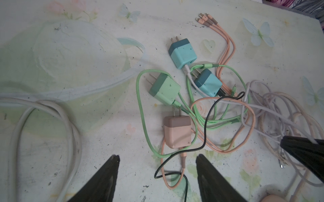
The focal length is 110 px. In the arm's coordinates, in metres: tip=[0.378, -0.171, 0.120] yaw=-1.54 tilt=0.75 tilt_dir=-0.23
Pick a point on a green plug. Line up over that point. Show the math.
Green plug: at (164, 87)
Spot straight below the gripper: (142, 145)
Gap right in the image ≈ 0.033 m
Gap up in the image ≈ 0.090 m
Image right, in the arm's axes = (cos(yaw), sin(yaw)) = (cos(-1.54), sin(-1.54)) = (0.031, -1.000)
Image up, in the arm's axes = (-sin(yaw), cos(yaw)) = (1.000, 0.031)
Move = gap right · image right + gap up · image up = 0.033 · (0.031, -1.000) + 0.090 · (1.000, 0.031) = (0.091, -0.030) m
Target = tip + move = (0.378, -0.171) + (0.091, -0.030) = (0.469, -0.201) m
Length of the move = √(0.091² + (-0.030)²) = 0.096 m
Lined up to begin with (within 0.02 m)? 0.096 ≥ 0.02, so no
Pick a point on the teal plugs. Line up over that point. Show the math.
Teal plugs: at (182, 52)
Spot straight below the gripper: (142, 145)
Gap right in the image ≈ 0.070 m
Gap up in the image ≈ 0.160 m
Image right, in the arm's axes = (cos(yaw), sin(yaw)) = (cos(-1.54), sin(-1.54)) = (0.031, -1.000)
Image up, in the arm's axes = (-sin(yaw), cos(yaw)) = (1.000, 0.031)
Move = gap right · image right + gap up · image up = 0.070 · (0.031, -1.000) + 0.160 · (1.000, 0.031) = (0.162, -0.065) m
Target = tip + move = (0.378, -0.171) + (0.162, -0.065) = (0.540, -0.236) m
Length of the move = √(0.162² + (-0.065)²) = 0.175 m
Lined up to begin with (within 0.02 m)? 0.175 ≥ 0.02, so no
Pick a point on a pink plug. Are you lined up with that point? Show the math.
Pink plug: at (177, 133)
Spot straight below the gripper: (142, 145)
Gap right in the image ≈ 0.051 m
Gap up in the image ≈ 0.019 m
Image right, in the arm's axes = (cos(yaw), sin(yaw)) = (cos(-1.54), sin(-1.54)) = (0.031, -1.000)
Image up, in the arm's axes = (-sin(yaw), cos(yaw)) = (1.000, 0.031)
Move = gap right · image right + gap up · image up = 0.051 · (0.031, -1.000) + 0.019 · (1.000, 0.031) = (0.021, -0.050) m
Target = tip + move = (0.378, -0.171) + (0.021, -0.050) = (0.399, -0.221) m
Length of the move = √(0.021² + (-0.050)²) = 0.054 m
Lined up (within 0.02 m)? 0.054 ≥ 0.02, so no
